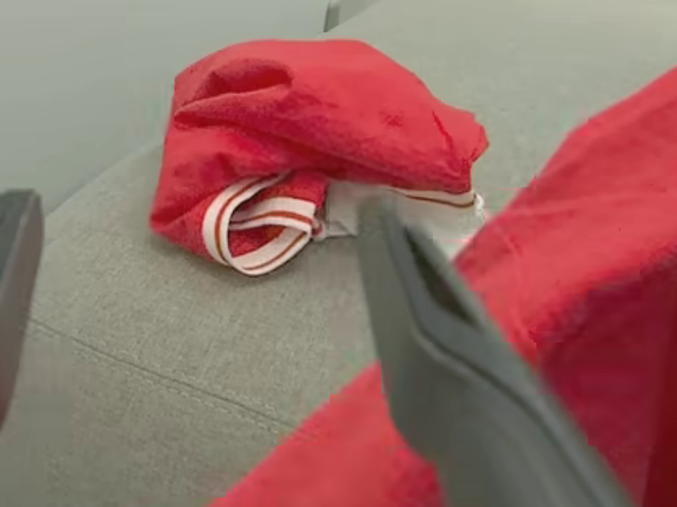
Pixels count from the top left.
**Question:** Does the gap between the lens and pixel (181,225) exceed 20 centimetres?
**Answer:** Yes

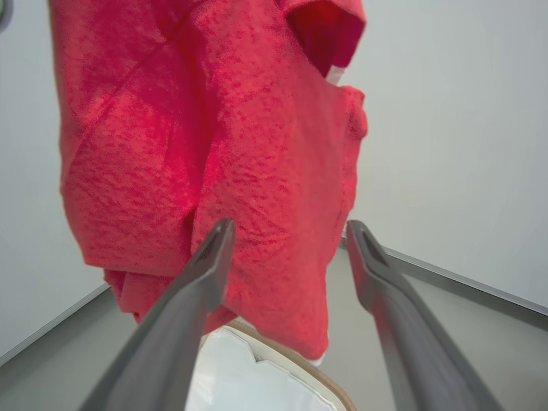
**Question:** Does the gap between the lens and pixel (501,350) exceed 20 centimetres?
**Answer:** Yes

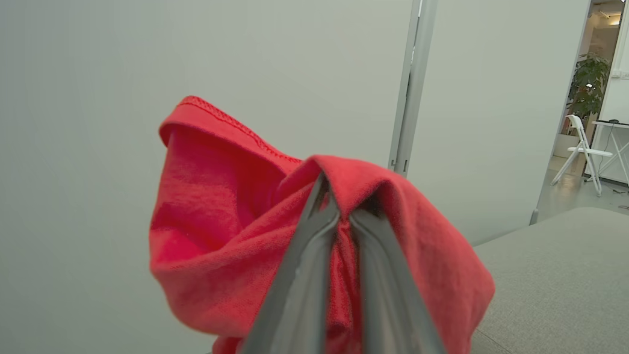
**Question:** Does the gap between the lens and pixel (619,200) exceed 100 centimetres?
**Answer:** Yes

